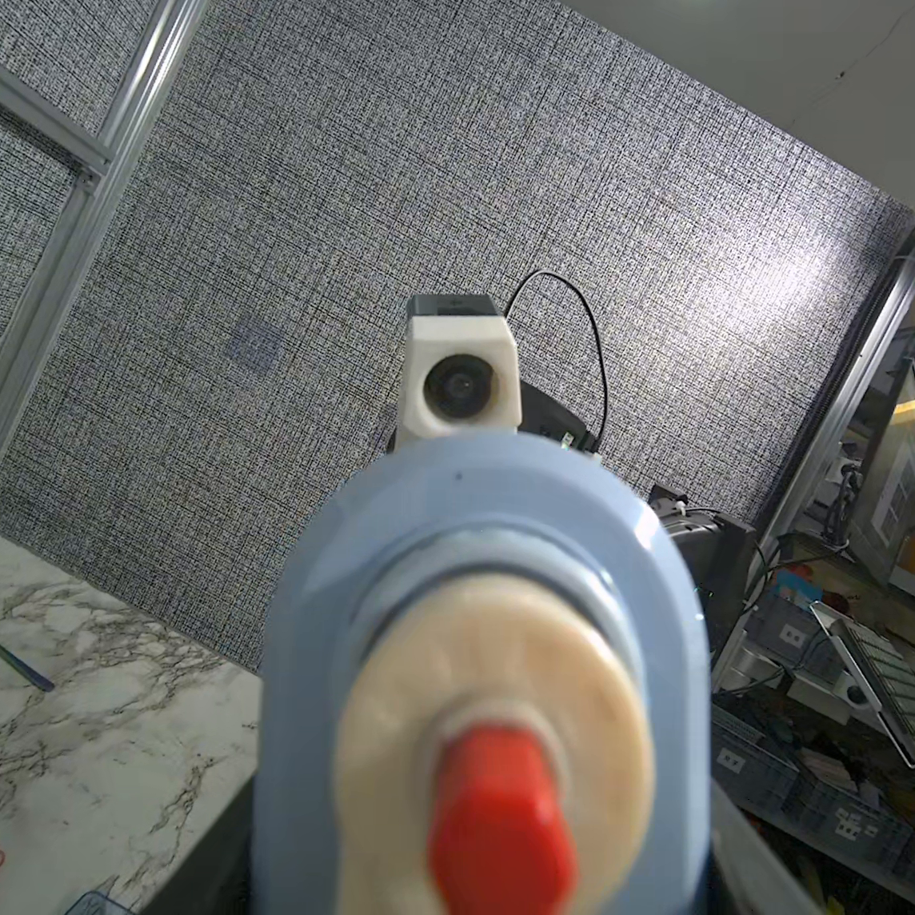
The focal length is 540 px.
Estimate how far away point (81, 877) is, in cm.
36.7
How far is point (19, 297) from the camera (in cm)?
68.1
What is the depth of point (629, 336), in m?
0.720
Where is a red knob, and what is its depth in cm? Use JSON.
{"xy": [501, 843], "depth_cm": 4.5}
